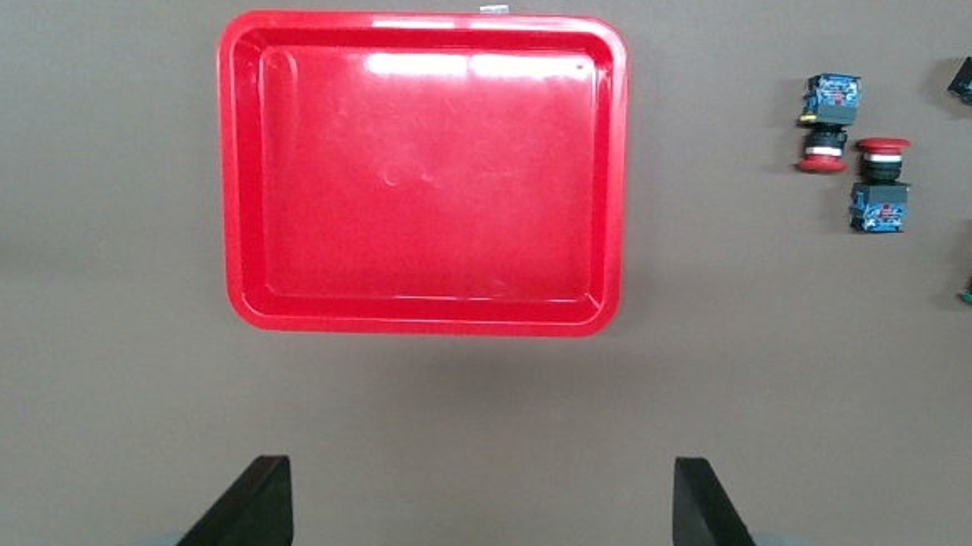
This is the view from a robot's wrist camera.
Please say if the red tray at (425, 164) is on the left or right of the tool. Left.
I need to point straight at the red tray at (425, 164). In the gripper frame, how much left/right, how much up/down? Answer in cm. Left 7.8 cm / up 8.0 cm.
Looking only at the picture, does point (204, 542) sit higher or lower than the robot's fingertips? Lower.
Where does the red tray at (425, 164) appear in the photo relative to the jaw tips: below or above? Above.
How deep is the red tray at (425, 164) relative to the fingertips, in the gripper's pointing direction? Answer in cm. Roughly 41.5 cm.
